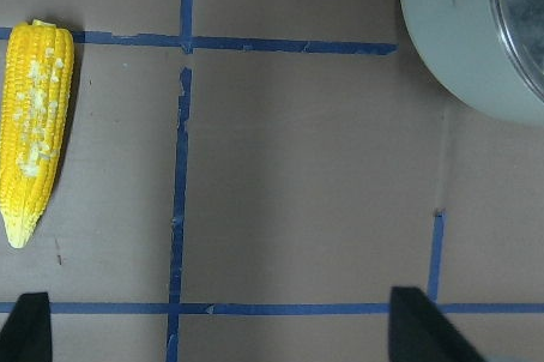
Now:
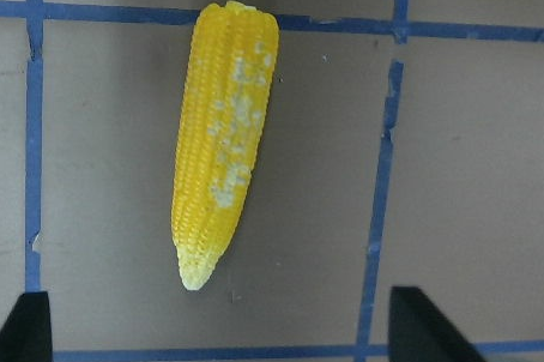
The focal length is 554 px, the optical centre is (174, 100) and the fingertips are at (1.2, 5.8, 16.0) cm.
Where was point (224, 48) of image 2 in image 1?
[22, 53]
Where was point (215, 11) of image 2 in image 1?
[19, 26]
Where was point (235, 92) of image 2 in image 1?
[31, 87]
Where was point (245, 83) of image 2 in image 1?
[39, 80]
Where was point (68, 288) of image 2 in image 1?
out of view
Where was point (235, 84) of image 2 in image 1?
[31, 81]
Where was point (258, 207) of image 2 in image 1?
[76, 185]
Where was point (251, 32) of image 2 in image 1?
[42, 41]
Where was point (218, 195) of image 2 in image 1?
[24, 168]
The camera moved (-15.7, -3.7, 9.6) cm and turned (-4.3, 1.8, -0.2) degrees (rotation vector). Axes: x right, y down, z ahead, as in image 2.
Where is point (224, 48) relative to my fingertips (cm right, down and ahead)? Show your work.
Match in image 1: (22, 53)
Lens distortion: small
With the camera's turn undone = (22, 53) rotated by (4.3, -1.8, 0.2) degrees = (2, 10)
Parallax in x = 2 - 224 = -222 px
Pixels from centre = 2 - 174 = -172 px
Depth = (focal length * move right - pixels from centre * move ahead) / parallax = (554 * (-15.7) - (-172) * 9.6) / (-222) = (-8697.8 - (-1651.2)) / (-222) = -7046.6 / (-222) = 31.7 cm
Right of the camera = (x - centre x) * depth / focal length = (224 - 174) * 31.7 / 554 = 2.9 cm
Down from the camera = (y - centre y) * depth / focal length = (48 - 100) * 31.7 / 554 = -3.0 cm
Offset = (right, down, depth) - fingertips = (2.9, -3.0, 31.7) - (1.2, 5.8, 16.0) = (1.7, -8.8, 15.7) cm
Between the fingers? no
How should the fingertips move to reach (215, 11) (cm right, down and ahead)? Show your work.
Match in image 1: (19, 26)
Lens distortion: small
With the camera's turn undone = (19, 26) rotated by (4.3, -1.8, 0.2) degrees = (-2, -18)
Parallax in x = -2 - 215 = -217 px
Pixels from centre = -2 - 174 = -176 px
Depth = (focal length * move right - pixels from centre * move ahead) / parallax = (554 * (-15.7) - (-176) * 9.6) / (-217) = (-8697.8 - (-1689.6)) / (-217) = -7008.2 / (-217) = 32.3 cm
Right of the camera = (x - centre x) * depth / focal length = (215 - 174) * 32.3 / 554 = 2.4 cm
Down from the camera = (y - centre y) * depth / focal length = (11 - 100) * 32.3 / 554 = -5.2 cm
Offset = (right, down, depth) - fingertips = (2.4, -5.2, 32.3) - (1.2, 5.8, 16.0) = (1.2, -11.0, 16.3) cm
Between the fingers? no
